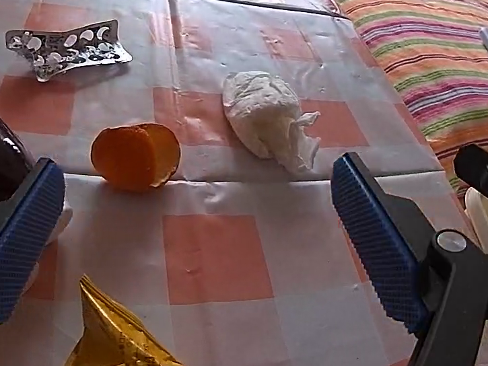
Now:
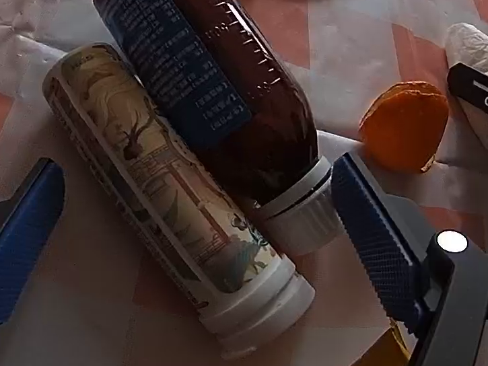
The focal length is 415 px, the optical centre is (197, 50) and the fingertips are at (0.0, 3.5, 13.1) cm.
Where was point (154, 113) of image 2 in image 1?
out of view
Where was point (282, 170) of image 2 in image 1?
out of view
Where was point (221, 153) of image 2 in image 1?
out of view
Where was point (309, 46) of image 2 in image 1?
[71, 120]
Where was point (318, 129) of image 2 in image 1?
[68, 173]
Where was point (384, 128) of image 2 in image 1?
[103, 162]
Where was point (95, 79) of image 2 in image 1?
out of view
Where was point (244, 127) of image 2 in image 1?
out of view
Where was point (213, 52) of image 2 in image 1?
out of view
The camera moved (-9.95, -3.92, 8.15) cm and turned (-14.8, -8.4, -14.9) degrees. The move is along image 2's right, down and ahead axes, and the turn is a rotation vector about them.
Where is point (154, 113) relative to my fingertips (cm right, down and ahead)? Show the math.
Same point in image 1: out of view, so can't triangulate
Depth by eye ~ 12.0 cm
Right of the camera = (x - centre x) * depth / focal length = (154 - 197) * 12.0 / 415 = -1.2 cm
Down from the camera = (y - centre y) * depth / focal length = (113 - 50) * 12.0 / 415 = 1.8 cm
Offset = (right, down, depth) - fingertips = (-1.2, 1.8, 12.0) - (0.0, 3.5, 13.1) = (-1.2, -1.7, -1.1) cm
Between the fingers? no
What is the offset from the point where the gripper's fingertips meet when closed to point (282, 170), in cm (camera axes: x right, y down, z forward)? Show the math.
Same point in image 1: out of view, so can't triangulate
Depth by eye ~ 11.7 cm
Right of the camera ~ 2.5 cm
Down from the camera ~ 3.6 cm
Offset = (right, down, depth) - fingertips = (2.5, 3.6, 11.7) - (0.0, 3.5, 13.1) = (2.5, 0.1, -1.4) cm
Between the fingers? maybe
